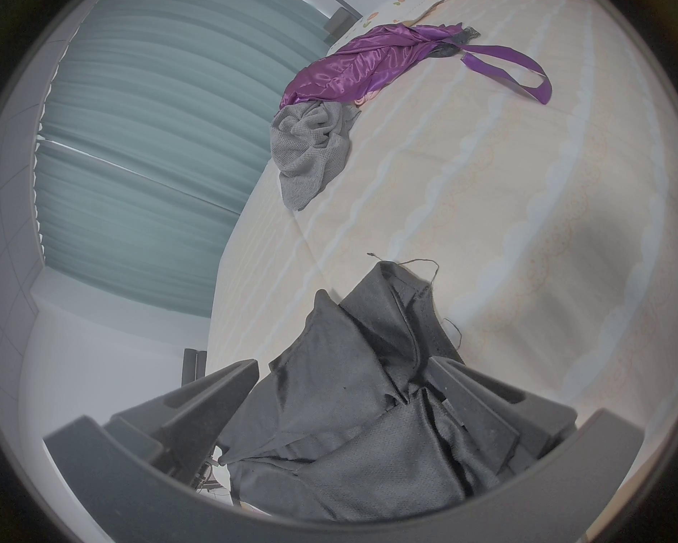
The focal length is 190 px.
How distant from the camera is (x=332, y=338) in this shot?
169mm

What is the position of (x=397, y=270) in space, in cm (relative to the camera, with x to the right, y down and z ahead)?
(4.7, -0.1, 14.7)

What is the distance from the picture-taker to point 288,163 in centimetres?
28.8

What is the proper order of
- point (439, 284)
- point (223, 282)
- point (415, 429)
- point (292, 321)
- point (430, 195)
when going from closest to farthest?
point (415, 429)
point (439, 284)
point (430, 195)
point (292, 321)
point (223, 282)

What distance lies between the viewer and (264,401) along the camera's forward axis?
233mm

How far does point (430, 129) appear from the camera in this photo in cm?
15.7

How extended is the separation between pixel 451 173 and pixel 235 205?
1.73 meters

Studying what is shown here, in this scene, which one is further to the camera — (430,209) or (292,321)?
(292,321)

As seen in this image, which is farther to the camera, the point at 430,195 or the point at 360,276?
the point at 360,276

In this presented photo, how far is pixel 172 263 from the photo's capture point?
159.1 cm

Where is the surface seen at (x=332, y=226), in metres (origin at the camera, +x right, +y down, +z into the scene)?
(-0.009, -0.059, 0.242)

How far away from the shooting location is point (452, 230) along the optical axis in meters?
0.12

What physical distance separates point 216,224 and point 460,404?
6.366 ft

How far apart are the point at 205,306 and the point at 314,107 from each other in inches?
105.22

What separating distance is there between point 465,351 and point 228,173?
1729mm

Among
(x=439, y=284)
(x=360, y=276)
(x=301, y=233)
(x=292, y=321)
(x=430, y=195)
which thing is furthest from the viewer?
(x=301, y=233)

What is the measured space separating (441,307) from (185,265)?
232.4cm

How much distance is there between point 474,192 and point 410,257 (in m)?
0.07

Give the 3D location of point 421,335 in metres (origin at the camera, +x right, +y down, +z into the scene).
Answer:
(0.056, 0.043, 0.116)

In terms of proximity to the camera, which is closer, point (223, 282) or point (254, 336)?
point (254, 336)

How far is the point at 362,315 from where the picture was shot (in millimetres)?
153

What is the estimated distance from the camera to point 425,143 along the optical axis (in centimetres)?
15.9

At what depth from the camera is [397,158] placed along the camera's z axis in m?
0.18
